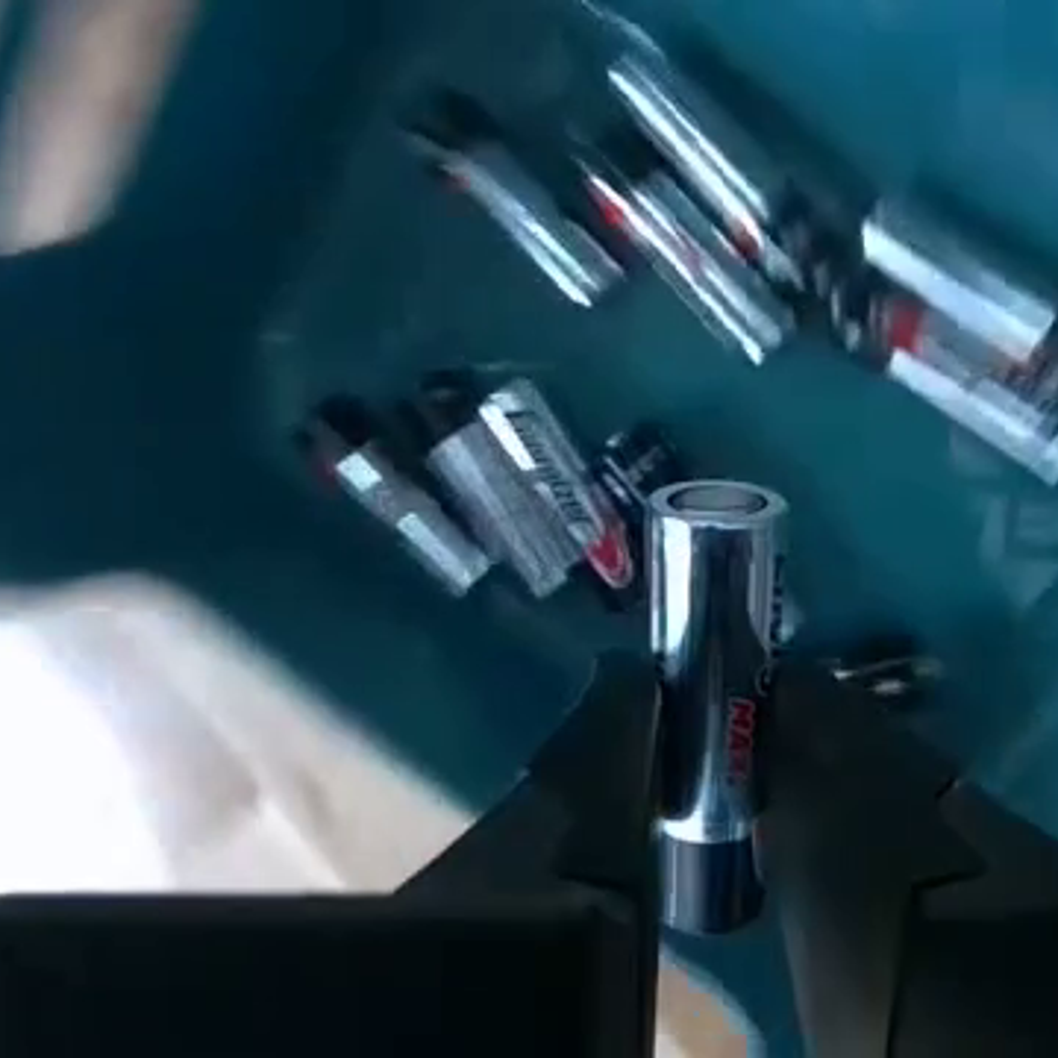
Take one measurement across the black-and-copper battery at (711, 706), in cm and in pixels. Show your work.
True span ≈ 1.0 cm
Edge pixels: (662, 706), (768, 706)
Span in pixels = 768 - 662 = 106 px
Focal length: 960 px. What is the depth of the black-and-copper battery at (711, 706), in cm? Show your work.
Depth = focal length * true span / span in pixels = 960 * 1.0 / 106 = 9.1 cm
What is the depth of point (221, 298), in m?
0.173
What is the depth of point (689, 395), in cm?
17.9
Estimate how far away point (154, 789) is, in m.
0.235
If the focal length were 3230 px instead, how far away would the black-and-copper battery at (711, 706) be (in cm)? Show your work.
Depth = focal length * true span / span in pixels = 3230 * 1.0 / 106 = 30.5 cm
